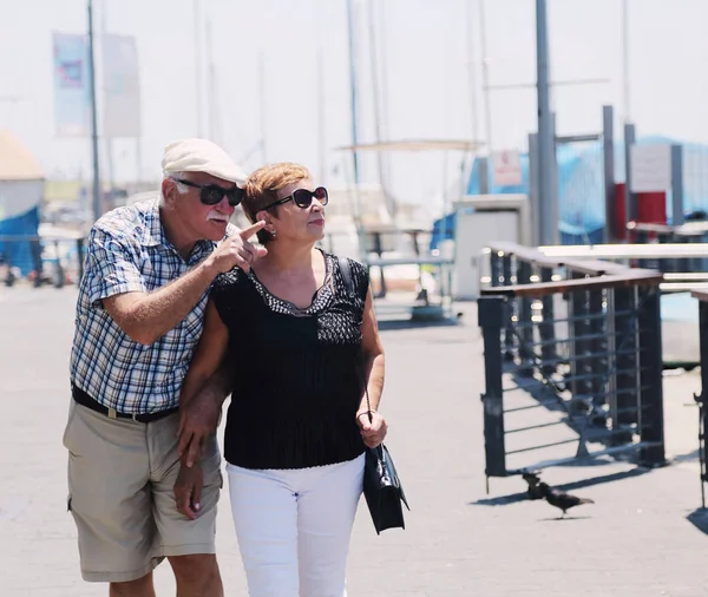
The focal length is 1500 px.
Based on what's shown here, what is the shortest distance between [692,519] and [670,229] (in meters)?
11.5

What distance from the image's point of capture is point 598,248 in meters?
15.0

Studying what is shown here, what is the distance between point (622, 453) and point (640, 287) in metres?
1.13

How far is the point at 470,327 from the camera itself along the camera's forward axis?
20391 mm

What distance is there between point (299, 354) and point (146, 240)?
1.89 ft

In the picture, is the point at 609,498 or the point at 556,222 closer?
the point at 609,498

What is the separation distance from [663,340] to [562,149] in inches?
1131

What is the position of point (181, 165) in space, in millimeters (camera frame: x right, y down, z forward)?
(-522, -401, 4520)

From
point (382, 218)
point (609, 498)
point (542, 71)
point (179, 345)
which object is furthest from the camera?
point (382, 218)

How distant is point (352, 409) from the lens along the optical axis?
15.1ft

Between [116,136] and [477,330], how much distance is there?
17610 mm

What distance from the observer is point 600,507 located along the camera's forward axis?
7.96 metres

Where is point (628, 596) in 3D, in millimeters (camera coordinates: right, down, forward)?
(1129, 1226, 6156)

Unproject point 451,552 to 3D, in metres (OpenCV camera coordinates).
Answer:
(0.45, 1.19, 6.99)

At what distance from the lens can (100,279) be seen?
442cm

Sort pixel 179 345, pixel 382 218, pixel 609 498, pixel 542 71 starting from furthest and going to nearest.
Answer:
pixel 382 218, pixel 542 71, pixel 609 498, pixel 179 345

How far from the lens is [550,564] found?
264 inches

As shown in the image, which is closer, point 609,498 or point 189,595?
point 189,595

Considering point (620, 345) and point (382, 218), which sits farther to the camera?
point (382, 218)

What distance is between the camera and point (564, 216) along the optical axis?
38.5 metres

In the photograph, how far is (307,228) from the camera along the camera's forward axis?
4.53 metres

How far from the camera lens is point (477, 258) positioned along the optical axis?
2484cm

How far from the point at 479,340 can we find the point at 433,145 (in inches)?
173
